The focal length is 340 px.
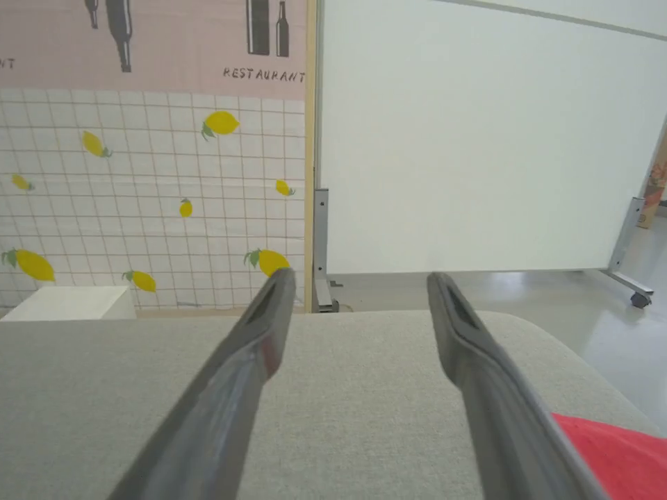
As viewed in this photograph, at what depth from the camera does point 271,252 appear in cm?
91.5

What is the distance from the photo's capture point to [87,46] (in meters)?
0.697

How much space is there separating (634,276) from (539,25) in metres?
1.146

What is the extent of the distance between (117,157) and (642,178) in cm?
158.2

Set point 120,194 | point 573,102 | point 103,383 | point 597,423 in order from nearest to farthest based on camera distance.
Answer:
point 597,423, point 103,383, point 120,194, point 573,102

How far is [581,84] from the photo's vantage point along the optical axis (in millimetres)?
976

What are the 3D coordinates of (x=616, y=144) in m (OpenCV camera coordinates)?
(0.925, -0.346, 1.056)

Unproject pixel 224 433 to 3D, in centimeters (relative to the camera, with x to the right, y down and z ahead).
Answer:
(-2.0, 3.5, 6.6)

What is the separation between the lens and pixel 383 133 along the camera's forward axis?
0.988 m

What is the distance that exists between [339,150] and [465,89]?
39.9cm

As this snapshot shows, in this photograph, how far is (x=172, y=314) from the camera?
0.963m

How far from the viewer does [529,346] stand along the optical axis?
0.411 meters

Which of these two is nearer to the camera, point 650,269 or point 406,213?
point 406,213

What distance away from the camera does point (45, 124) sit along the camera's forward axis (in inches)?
29.43

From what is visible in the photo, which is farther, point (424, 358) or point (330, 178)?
point (330, 178)

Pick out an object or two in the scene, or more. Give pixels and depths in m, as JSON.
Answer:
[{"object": "white partition panel", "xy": [495, 139], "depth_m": 1.020}, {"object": "garment", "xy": [633, 459], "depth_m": 0.239}]

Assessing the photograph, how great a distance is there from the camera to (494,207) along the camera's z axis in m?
1.109

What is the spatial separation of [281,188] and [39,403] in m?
0.637
